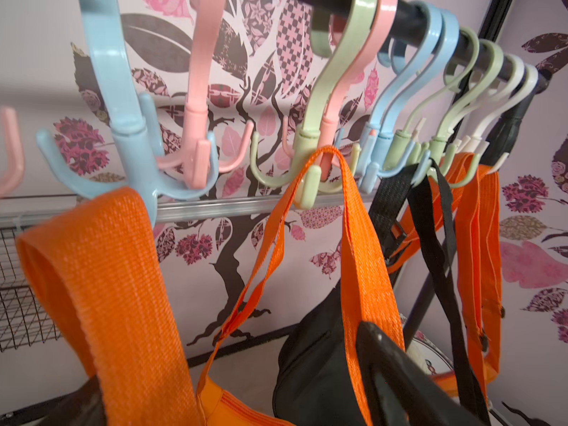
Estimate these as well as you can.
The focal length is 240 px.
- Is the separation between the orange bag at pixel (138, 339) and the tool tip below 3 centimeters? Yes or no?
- No.
